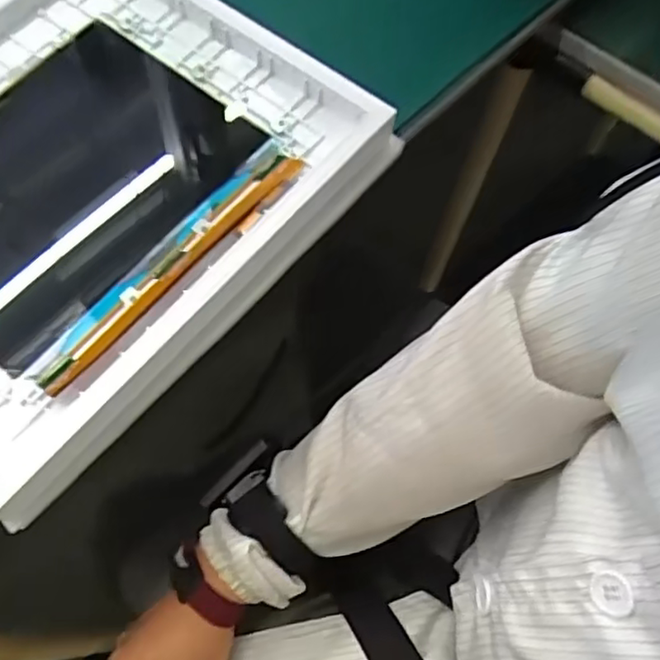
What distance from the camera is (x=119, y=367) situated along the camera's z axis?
0.330 meters

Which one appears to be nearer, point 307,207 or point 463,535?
point 307,207

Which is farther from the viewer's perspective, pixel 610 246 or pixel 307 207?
pixel 307 207

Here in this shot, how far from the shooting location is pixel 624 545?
315 mm

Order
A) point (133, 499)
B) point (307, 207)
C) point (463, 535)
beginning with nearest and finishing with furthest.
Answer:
point (307, 207) → point (463, 535) → point (133, 499)

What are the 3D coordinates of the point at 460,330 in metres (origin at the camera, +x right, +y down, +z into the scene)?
(0.070, 0.001, 0.366)

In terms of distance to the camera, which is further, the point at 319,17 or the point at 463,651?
the point at 319,17

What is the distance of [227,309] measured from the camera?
0.366 m

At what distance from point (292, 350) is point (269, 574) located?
300 millimetres

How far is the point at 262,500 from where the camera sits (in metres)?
0.423

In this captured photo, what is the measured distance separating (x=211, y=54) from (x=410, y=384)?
0.827ft

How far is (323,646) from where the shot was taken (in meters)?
0.437

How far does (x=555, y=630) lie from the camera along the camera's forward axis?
0.319 m

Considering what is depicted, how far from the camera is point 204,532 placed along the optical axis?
1.425 ft

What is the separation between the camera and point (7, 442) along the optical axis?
31.4 centimetres

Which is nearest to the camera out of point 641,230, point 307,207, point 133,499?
point 641,230

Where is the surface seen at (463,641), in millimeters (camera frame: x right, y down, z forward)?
(80, 191, 399)

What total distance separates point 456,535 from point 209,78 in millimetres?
364

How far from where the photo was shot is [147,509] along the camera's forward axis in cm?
52.8

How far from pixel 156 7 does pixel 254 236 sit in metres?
0.202

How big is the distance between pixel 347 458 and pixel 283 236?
5.41 inches

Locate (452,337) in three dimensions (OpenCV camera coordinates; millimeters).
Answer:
(66, 5, 368)

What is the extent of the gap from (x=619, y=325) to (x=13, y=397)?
0.311m
